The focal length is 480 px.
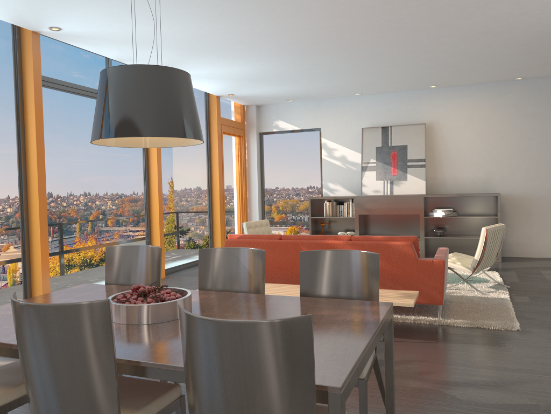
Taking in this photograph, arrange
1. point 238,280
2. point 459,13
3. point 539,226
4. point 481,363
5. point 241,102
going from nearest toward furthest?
point 238,280 → point 481,363 → point 459,13 → point 539,226 → point 241,102

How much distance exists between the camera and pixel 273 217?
1040 cm

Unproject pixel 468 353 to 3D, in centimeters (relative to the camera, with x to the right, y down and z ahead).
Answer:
(154, 120, 380)

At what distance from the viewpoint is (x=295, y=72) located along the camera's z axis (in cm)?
744

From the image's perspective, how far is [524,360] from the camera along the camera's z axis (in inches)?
142

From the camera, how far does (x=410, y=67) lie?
23.9ft

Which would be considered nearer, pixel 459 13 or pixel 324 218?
pixel 459 13

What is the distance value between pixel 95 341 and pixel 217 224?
7.50 meters

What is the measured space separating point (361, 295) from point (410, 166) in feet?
21.6

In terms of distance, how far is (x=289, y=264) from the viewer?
16.6 feet

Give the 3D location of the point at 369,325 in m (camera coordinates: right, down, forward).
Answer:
(0.43, 0.56, 2.18)

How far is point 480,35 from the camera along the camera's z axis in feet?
19.2

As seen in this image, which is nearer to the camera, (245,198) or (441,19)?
(441,19)

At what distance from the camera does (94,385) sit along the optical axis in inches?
68.1

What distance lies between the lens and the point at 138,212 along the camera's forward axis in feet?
23.6

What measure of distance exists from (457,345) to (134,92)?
10.7 feet

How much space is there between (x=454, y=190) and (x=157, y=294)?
764cm

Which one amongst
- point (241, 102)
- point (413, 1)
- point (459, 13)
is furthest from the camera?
point (241, 102)

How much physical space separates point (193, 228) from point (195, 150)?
4.64 ft

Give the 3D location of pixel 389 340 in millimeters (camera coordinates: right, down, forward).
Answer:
(616, 740, 2570)

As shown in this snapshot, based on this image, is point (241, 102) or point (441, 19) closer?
point (441, 19)

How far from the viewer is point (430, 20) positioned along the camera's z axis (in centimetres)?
525

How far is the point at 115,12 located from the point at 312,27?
2.10 metres
